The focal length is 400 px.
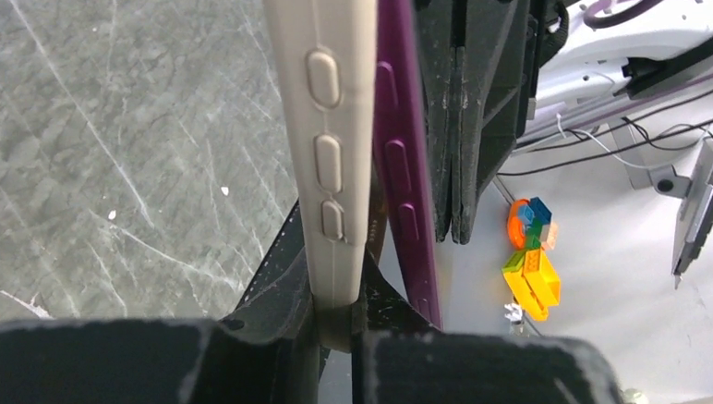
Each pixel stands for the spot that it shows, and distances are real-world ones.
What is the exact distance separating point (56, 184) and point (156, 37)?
0.182 meters

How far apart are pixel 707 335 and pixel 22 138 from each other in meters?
1.908

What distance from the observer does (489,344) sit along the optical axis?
0.109ft

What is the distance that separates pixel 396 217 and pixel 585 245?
1.299 meters

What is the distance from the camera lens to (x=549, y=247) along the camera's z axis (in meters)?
0.889

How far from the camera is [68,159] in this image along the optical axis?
1.021ft

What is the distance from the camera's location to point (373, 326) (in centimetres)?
7.7

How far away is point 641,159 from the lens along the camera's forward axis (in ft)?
2.347

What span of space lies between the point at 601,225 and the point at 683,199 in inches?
16.72

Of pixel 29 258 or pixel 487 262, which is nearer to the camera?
pixel 29 258

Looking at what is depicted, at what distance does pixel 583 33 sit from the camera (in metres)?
0.324

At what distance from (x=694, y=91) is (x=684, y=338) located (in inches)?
49.32

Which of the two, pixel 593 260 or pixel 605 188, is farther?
pixel 593 260

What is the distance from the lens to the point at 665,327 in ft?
4.616

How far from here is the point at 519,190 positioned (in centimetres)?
100.1

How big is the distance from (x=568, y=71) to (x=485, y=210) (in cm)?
43.6

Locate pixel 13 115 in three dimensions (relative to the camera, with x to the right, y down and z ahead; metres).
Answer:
(-0.254, -0.064, 0.294)

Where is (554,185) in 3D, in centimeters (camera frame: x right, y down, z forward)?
(52.0, -4.3, 103.9)

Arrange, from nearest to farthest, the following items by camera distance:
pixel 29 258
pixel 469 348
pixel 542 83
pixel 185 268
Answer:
pixel 469 348, pixel 29 258, pixel 185 268, pixel 542 83

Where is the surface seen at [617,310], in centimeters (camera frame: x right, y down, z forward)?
(92.5, 38.3, 139.2)

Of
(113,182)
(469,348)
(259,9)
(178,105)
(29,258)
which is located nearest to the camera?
(469,348)

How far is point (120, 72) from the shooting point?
0.361 meters

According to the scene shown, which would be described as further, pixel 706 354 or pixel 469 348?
pixel 706 354
